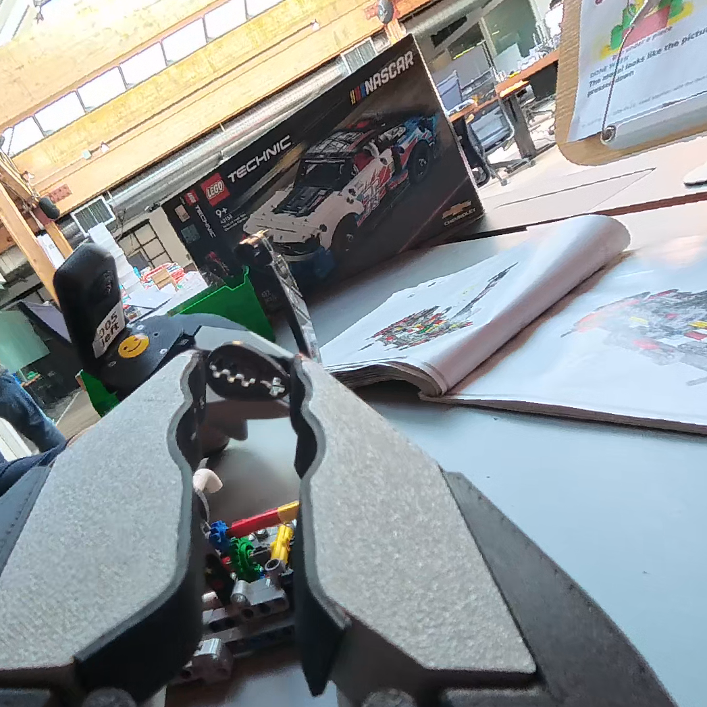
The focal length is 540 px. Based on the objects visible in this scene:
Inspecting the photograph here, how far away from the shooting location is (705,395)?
0.830ft

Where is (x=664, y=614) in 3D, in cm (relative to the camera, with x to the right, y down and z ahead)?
(8.6, 7.7, 17.0)

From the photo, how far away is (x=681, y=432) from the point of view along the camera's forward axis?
0.245m

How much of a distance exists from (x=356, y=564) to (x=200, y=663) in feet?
0.566

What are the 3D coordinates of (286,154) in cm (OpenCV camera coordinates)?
(-11.8, -30.4, 88.5)

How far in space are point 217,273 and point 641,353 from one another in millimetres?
762

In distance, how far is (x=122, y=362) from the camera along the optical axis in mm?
384

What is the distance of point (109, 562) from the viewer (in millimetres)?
68

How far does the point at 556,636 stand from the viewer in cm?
7.0

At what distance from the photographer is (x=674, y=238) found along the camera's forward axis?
440 mm

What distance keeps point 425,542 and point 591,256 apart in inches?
15.02

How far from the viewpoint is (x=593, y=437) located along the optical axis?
26.5 cm

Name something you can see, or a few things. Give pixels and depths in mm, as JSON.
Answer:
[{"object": "green bin", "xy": [216, 298], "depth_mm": 748}, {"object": "model", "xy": [248, 558], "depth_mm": 235}, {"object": "black set box", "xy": [329, 172], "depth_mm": 890}, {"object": "booklet", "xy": [651, 326], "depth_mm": 324}]

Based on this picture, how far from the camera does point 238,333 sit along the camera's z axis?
394 mm
